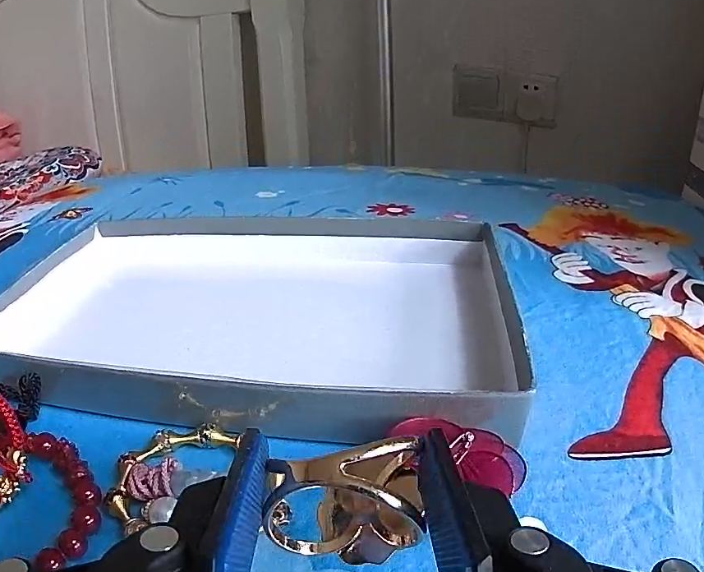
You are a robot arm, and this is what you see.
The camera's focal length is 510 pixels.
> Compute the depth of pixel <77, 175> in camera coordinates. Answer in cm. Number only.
77.8
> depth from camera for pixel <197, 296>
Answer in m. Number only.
0.307
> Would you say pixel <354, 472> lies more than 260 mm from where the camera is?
No.
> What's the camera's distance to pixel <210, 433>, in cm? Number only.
19.8
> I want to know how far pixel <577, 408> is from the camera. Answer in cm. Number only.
21.4
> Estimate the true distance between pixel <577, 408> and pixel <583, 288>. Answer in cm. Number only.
12.6
